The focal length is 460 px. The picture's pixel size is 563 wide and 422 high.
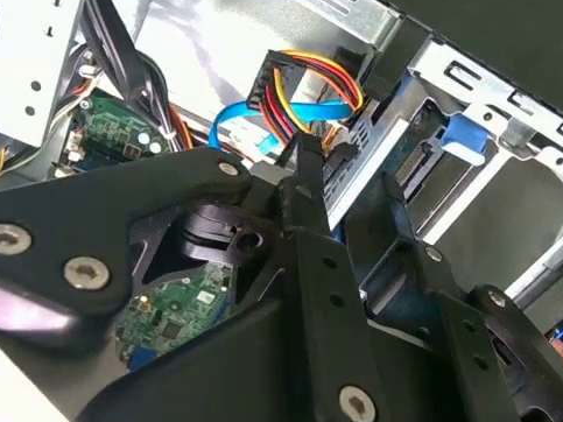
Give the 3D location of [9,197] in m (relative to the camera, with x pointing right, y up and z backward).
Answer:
(-0.042, 0.002, -0.073)

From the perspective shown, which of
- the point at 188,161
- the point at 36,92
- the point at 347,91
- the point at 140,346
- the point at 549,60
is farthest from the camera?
the point at 140,346

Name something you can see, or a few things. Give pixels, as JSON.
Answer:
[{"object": "blue cable", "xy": [324, 110]}]

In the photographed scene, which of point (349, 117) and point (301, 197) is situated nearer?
point (301, 197)

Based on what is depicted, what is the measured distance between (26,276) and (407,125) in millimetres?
143

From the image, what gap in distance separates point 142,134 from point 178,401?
0.918 ft

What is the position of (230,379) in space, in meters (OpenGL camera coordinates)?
(-0.007, -0.024, -0.067)

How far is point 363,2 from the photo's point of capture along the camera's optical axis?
5.14 inches

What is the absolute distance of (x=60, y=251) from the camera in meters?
0.069

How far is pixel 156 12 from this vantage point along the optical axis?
0.296 m

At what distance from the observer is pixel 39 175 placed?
0.359m

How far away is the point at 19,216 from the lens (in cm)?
7.1

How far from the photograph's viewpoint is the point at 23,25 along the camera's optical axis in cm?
14.8

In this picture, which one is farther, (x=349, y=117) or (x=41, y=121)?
(x=349, y=117)

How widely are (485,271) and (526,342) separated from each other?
0.471 ft

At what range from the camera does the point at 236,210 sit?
108mm

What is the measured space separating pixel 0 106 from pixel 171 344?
1.059 ft

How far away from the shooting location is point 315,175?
0.425 feet
